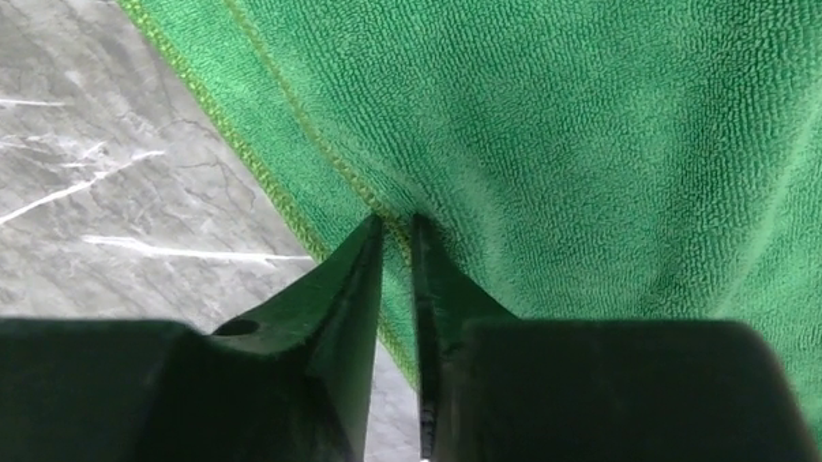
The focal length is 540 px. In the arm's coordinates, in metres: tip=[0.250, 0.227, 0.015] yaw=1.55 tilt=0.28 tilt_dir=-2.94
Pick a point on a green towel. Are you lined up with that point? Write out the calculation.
Green towel: at (556, 47)
Where the gripper would land: (395, 230)
Error right in the image ≈ 0.037 m
Error up in the image ≈ 0.055 m
Image right, in the arm's axes = (cos(yaw), sin(yaw)) = (cos(1.55), sin(1.55)) = (0.021, 1.000)
Image up, in the arm's axes = (-sin(yaw), cos(yaw)) = (-1.000, 0.021)
Move = error right * image right + error up * image up = 0.037 * (0.021, 1.000) + 0.055 * (-1.000, 0.021) = (-0.054, 0.038) m
New position = tip + move = (0.250, 0.227) + (-0.054, 0.038) = (0.196, 0.265) m
Distance to move = sqrt((-0.054)^2 + 0.038^2) = 0.066 m
Lined up (within 0.02 m)? 0.066 >= 0.02, so no
